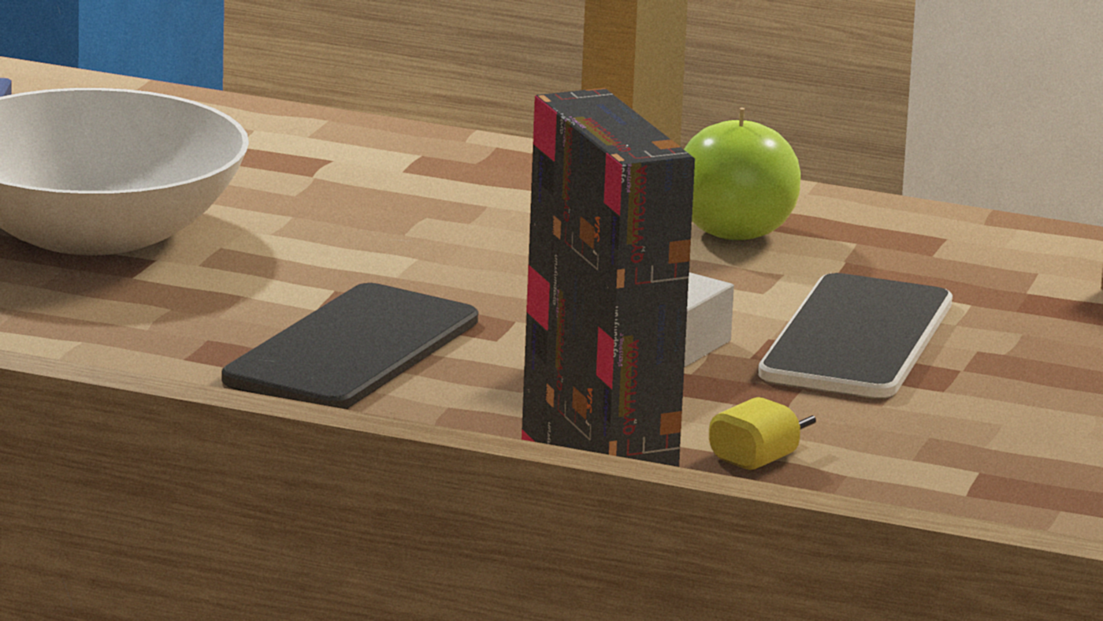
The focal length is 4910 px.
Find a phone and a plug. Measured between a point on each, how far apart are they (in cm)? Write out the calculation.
Phone: at (856, 336), depth ≈ 256.9 cm
Plug: at (755, 433), depth ≈ 240.8 cm
Difference across the image ≈ 7.5 cm
Depth difference = 256.9 − 240.8 = 16.1 cm
Total distance = √(difference across the image² + depth difference²) = √(7.5² + 16.1²) = 17.8 cm
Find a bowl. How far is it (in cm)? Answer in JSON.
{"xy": [110, 156], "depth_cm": 274.6}
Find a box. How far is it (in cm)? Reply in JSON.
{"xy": [606, 280], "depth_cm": 230.1}
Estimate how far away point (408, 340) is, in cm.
254.0
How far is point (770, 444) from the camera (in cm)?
241.2
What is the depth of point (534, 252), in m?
2.379
